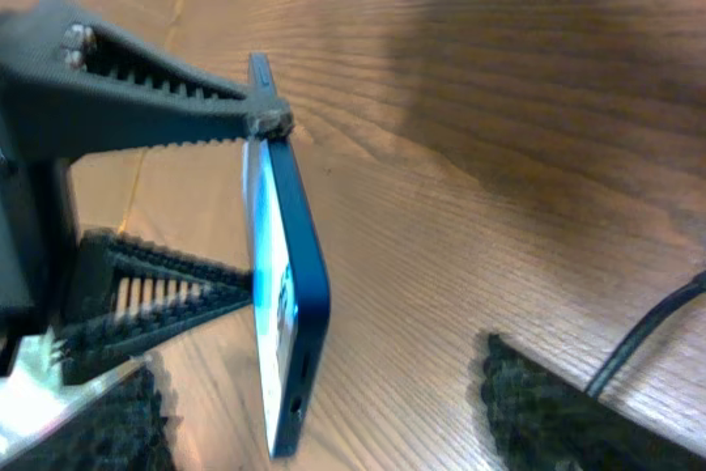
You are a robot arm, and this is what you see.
**For the fingers to point straight at the phone, how much horizontal and vertical travel is needed? In millimeters, please. No need to be exact. Say it as you would aloud.**
Left by three millimetres, up by twenty-four millimetres

**Give me the range from the camera to the phone. In millimeters, please. No need to be exact. Say it as you would aloud.**
Eighty-two millimetres

